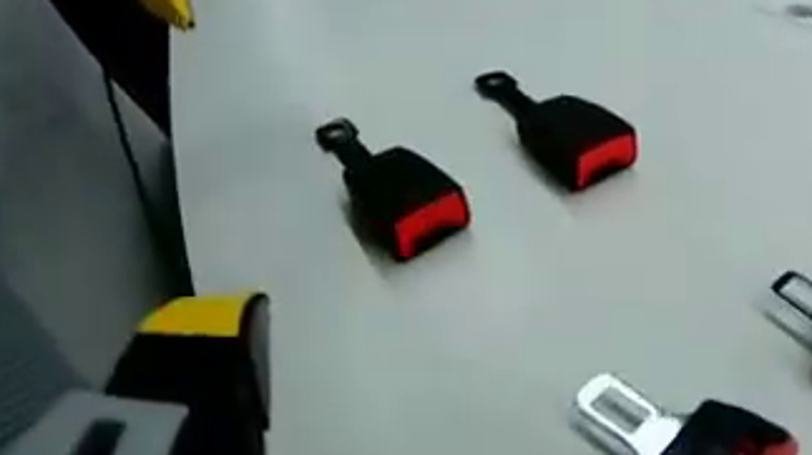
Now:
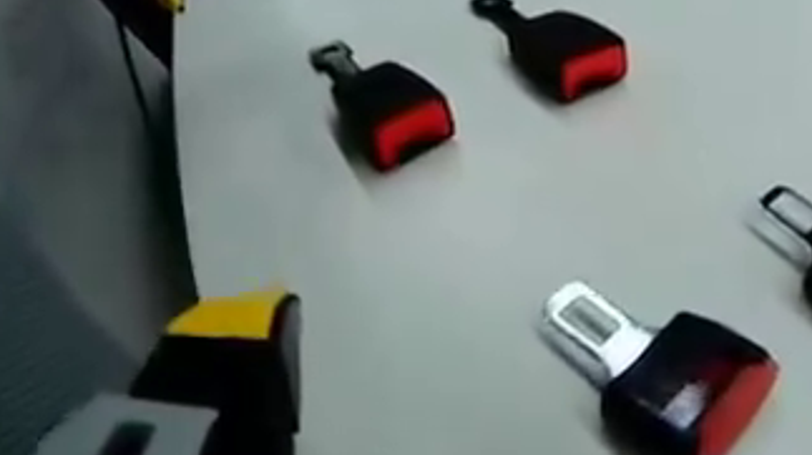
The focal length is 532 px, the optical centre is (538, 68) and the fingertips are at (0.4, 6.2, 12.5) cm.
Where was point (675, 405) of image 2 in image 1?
out of view
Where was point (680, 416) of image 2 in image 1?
out of view
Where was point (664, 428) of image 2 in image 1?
out of view
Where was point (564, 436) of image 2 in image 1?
out of view
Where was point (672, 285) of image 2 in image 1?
[693, 372]
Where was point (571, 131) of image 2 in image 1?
[584, 221]
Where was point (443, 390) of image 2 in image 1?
out of view
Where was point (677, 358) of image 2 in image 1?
[706, 442]
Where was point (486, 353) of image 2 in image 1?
[519, 442]
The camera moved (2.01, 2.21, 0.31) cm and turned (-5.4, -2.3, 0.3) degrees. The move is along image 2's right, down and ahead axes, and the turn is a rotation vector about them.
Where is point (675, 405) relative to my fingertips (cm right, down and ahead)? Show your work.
In image 1: out of view, so can't triangulate
Estimated depth ≈ 13.5 cm
Right of the camera ≈ 4.2 cm
Down from the camera ≈ 10.3 cm
Offset = (right, down, depth) − fingertips = (4.2, 10.3, 13.5) − (0.4, 6.2, 12.5) = (3.8, 4.1, 1.0) cm
Between the fingers? no
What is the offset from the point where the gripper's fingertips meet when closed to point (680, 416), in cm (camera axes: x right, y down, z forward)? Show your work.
In image 1: out of view, so can't triangulate
Estimated depth ≈ 13.1 cm
Right of the camera ≈ 4.2 cm
Down from the camera ≈ 10.5 cm
Offset = (right, down, depth) − fingertips = (4.2, 10.5, 13.1) − (0.4, 6.2, 12.5) = (3.8, 4.3, 0.6) cm
Between the fingers? no
